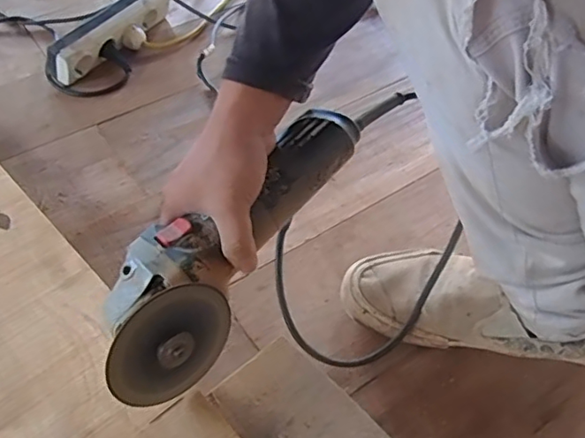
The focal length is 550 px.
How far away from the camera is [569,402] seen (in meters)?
0.51

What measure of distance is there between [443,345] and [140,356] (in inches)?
11.56

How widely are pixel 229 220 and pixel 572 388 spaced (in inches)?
14.29

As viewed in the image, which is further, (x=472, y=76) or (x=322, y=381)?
(x=322, y=381)

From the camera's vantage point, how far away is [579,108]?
0.29 metres

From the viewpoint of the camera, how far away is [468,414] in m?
0.50

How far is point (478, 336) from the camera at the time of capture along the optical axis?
510 millimetres

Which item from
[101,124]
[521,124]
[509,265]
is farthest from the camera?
[101,124]

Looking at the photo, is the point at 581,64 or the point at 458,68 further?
the point at 458,68

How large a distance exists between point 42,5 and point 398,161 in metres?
0.72

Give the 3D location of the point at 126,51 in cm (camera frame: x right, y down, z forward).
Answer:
(-26.3, -26.6, 87.5)

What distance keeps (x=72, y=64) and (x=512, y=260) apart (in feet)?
2.23

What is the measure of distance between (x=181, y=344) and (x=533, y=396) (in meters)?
0.33

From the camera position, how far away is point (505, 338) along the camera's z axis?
1.635 ft

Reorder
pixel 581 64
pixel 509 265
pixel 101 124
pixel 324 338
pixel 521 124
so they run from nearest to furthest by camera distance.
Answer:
pixel 581 64 → pixel 521 124 → pixel 509 265 → pixel 324 338 → pixel 101 124

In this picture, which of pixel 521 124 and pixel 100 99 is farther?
pixel 100 99

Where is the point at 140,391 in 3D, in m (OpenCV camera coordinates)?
(-0.108, 0.123, 0.392)

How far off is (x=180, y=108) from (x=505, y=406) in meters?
0.57

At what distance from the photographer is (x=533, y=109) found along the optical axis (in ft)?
0.96

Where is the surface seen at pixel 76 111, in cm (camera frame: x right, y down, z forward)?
(-31.2, -15.5, 79.6)

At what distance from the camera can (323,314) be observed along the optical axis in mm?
574

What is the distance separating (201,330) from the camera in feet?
1.34

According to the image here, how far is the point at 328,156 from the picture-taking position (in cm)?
46.5
